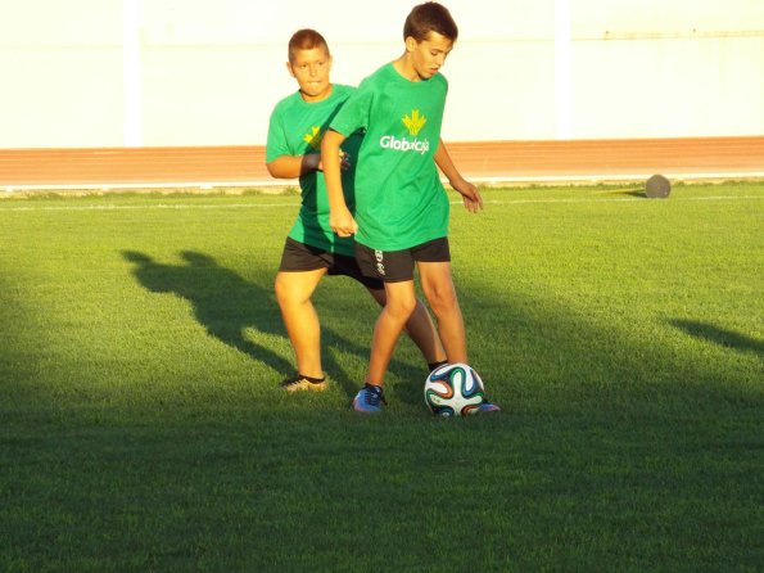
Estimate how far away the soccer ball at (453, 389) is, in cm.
1376.6
